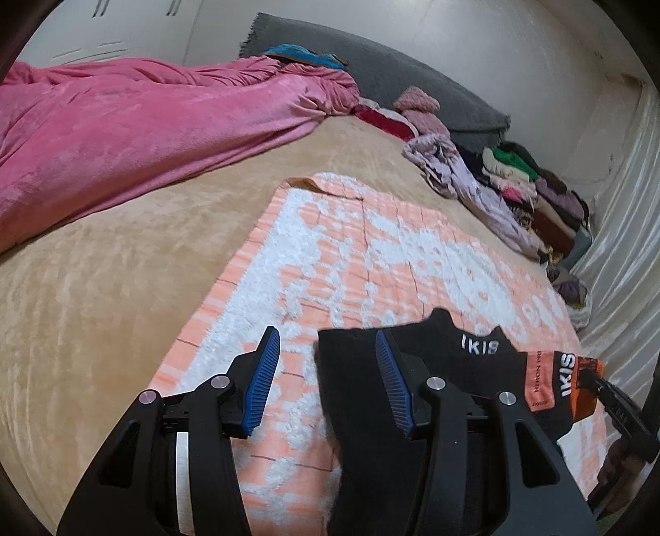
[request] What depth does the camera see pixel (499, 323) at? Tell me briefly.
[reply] It's roughly 36.9 cm from the lens.
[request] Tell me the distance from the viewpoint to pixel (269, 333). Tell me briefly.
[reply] Depth: 11.2 cm.
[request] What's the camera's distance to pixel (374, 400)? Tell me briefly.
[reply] 18.6 cm, roughly.
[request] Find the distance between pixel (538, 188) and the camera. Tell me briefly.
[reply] It's 126.0 cm away.
